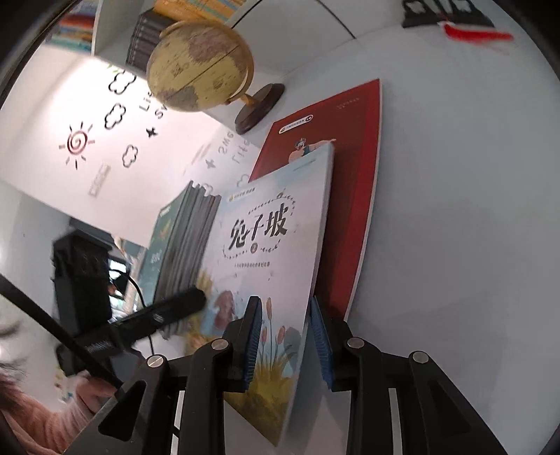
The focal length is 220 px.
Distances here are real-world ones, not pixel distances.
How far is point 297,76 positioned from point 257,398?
45.2 cm

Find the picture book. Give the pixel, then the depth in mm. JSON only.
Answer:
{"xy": [273, 245], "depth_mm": 158}

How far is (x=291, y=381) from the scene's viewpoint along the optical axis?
4.29 inches

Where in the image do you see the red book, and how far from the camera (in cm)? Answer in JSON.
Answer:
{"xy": [336, 140], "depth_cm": 15.9}

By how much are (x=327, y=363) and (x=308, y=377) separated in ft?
0.182

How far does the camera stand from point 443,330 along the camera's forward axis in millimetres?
73

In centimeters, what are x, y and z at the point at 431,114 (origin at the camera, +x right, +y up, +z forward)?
(10.6, 9.5, 10.4)

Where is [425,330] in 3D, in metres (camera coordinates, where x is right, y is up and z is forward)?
(0.067, -0.038, 0.079)

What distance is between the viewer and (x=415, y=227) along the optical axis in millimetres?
99

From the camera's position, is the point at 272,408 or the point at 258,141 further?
the point at 258,141

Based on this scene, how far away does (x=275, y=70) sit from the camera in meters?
0.346

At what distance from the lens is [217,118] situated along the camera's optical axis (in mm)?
549

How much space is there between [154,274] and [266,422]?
9.49 inches

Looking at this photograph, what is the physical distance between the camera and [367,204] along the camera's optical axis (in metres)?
0.122

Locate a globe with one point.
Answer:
[200,67]

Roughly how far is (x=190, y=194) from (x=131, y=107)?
1631 mm

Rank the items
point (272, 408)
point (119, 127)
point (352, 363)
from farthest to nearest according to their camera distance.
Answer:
point (119, 127) → point (272, 408) → point (352, 363)

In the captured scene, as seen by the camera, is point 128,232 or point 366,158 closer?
point 366,158

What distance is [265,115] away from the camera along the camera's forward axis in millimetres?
314

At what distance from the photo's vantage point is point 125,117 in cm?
106.2
